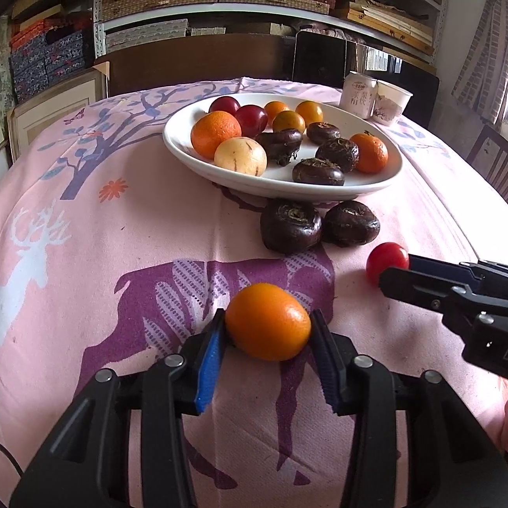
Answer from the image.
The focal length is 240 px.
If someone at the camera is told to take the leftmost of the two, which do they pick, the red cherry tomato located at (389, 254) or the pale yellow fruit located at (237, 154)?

The pale yellow fruit

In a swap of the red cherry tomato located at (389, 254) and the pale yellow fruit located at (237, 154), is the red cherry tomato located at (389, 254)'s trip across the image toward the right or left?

Left

